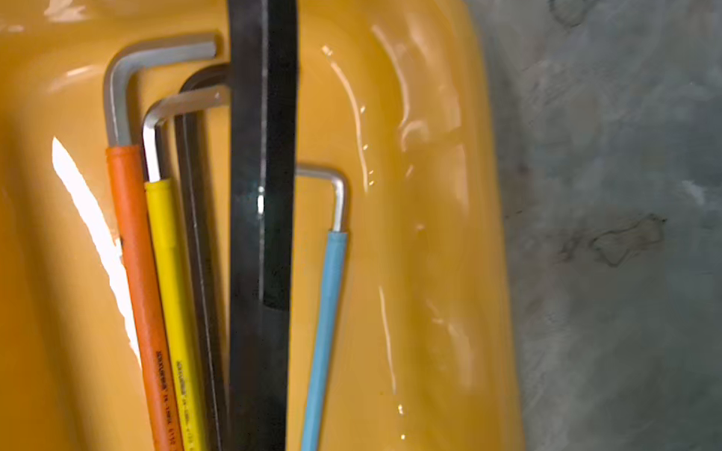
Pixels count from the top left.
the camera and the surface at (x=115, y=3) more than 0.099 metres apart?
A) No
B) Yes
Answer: B) Yes
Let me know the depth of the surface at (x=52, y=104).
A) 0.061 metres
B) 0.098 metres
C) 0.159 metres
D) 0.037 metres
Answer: C) 0.159 metres
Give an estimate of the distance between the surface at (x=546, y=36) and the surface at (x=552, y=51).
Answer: 0.006 metres
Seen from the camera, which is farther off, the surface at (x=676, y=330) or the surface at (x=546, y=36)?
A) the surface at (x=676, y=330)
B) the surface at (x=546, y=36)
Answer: A) the surface at (x=676, y=330)
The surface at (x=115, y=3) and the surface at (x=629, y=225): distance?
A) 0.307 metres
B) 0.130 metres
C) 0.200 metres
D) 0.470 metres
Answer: C) 0.200 metres
